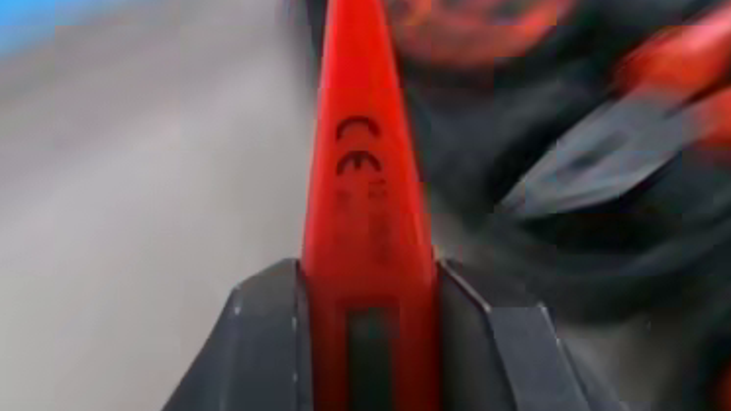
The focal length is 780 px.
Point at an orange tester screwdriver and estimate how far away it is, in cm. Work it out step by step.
Pixel: (367, 284)
Opposite edges: (307, 296), (436, 292)
Apparent size = √((436 − 307)² + (296 − 292)²) = 129 px
Physical size ≈ 1.5 cm
Distance from the camera = focal length × physical size ÷ apparent size = 780 × 1.5 ÷ 129 = 9.1 cm
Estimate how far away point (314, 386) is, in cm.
8.5
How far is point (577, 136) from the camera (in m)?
0.169
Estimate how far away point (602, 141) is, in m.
0.167
